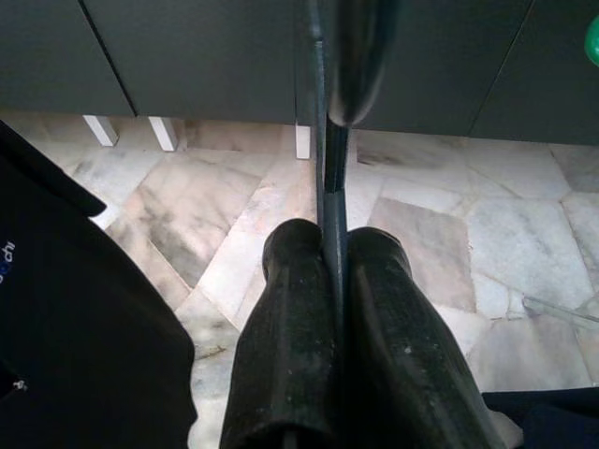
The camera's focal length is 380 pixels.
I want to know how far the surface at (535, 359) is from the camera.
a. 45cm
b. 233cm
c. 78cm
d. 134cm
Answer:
c
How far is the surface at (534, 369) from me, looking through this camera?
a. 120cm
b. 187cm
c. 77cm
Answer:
c
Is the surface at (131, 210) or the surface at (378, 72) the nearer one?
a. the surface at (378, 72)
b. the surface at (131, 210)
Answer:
a
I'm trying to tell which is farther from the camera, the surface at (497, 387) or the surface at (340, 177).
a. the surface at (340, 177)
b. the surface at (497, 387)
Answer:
b
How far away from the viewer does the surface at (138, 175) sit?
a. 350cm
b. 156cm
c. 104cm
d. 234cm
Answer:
c
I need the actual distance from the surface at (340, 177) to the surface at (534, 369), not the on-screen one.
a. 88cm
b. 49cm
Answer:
a
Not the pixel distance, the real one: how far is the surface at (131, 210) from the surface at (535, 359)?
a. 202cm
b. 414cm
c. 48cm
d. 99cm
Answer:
d
